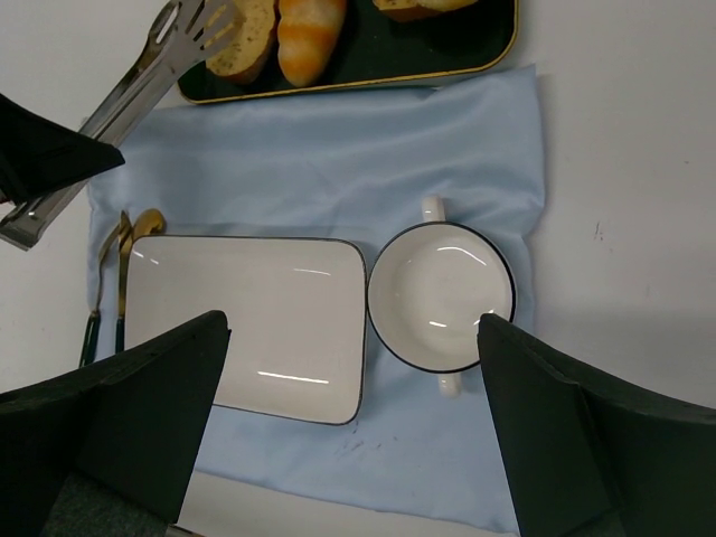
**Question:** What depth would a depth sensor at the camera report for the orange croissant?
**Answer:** approximately 360 mm

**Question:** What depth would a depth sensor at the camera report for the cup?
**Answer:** approximately 339 mm

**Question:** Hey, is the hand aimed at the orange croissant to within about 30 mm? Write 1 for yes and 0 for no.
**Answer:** 0

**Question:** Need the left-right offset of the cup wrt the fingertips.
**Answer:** right by 60 mm

